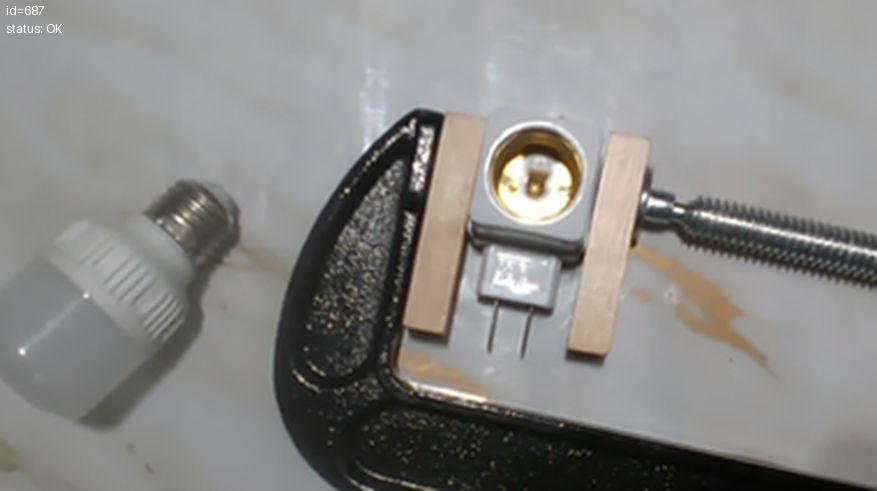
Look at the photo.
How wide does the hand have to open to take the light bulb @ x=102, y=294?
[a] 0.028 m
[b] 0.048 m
b
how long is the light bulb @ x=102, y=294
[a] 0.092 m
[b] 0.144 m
a
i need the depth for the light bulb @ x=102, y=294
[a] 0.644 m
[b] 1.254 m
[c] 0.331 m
c
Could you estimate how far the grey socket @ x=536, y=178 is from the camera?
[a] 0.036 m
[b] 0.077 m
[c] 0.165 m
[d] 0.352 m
d
